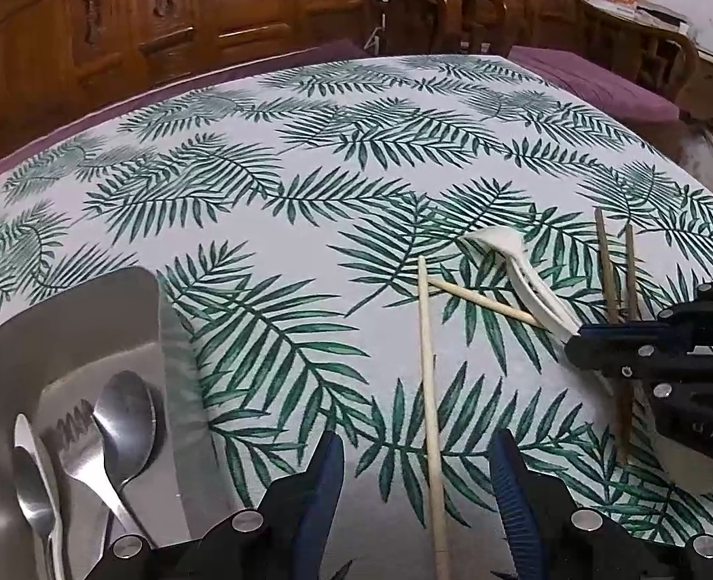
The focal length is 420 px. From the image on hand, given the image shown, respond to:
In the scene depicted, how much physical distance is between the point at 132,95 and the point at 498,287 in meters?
1.219

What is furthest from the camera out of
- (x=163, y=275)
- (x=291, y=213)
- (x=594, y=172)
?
(x=594, y=172)

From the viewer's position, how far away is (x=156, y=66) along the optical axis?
990 millimetres

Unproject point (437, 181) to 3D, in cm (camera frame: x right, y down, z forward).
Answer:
(6.2, -8.7, 31.9)

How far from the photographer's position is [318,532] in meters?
0.086

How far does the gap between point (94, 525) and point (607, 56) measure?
5.446 ft

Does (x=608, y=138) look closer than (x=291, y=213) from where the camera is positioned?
No

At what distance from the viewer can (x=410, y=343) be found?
0.691 feet

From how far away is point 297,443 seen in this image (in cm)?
17.6

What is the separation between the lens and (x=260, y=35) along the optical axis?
103.7 cm

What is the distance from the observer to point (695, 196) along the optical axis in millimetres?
324

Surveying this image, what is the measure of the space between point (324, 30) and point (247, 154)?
3.131ft

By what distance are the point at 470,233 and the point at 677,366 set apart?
0.158 m

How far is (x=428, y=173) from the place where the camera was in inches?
12.95

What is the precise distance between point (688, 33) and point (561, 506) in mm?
1993

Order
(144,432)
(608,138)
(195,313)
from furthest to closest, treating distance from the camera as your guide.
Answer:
(608,138)
(195,313)
(144,432)

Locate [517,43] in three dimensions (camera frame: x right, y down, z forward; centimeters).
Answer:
(51.8, -88.7, 120.6)

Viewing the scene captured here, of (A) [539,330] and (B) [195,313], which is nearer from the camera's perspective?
(A) [539,330]

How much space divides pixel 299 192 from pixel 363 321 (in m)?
0.141

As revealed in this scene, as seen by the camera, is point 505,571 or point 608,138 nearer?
point 505,571

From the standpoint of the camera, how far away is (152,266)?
26.7 centimetres

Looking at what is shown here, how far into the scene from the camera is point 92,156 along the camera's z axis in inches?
17.04

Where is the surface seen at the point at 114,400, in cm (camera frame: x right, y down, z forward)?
(-12.0, 4.9, 17.5)
